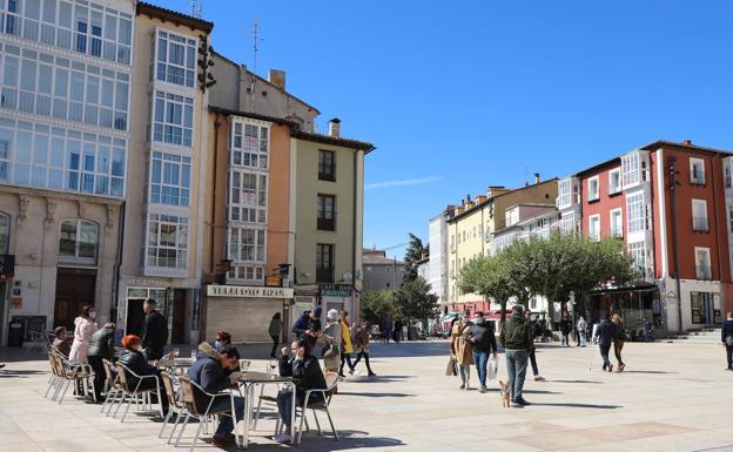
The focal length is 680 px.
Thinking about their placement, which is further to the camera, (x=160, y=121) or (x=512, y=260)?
(x=512, y=260)

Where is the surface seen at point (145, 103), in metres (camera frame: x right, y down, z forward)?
(-10.41, -5.74, 31.84)

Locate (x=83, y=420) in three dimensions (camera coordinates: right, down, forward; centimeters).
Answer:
(-379, 261, 908)

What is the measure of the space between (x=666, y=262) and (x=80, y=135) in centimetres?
3462

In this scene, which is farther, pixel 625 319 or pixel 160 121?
pixel 625 319

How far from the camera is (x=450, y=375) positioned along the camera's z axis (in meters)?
15.8

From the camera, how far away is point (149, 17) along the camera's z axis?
32250 mm

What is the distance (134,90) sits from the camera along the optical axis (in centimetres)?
3153

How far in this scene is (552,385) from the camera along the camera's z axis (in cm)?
1464

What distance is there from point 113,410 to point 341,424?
11.5 feet

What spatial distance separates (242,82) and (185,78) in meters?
8.21

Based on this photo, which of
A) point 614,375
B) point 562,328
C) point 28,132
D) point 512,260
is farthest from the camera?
point 512,260

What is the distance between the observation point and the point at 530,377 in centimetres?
1647

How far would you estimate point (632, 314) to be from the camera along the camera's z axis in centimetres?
4166

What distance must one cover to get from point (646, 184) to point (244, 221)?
26456 mm

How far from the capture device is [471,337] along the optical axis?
1318 cm

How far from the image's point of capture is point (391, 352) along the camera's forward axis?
28.6 meters

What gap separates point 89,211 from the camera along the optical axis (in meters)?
29.6

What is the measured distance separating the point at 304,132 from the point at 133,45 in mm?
11482

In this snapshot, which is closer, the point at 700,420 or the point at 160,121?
the point at 700,420

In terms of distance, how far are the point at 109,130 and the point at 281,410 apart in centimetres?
2540

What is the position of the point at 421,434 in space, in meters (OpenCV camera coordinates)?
(0.68, 2.59, 8.41)

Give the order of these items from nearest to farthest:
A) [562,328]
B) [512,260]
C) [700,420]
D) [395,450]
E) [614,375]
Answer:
[395,450] → [700,420] → [614,375] → [562,328] → [512,260]
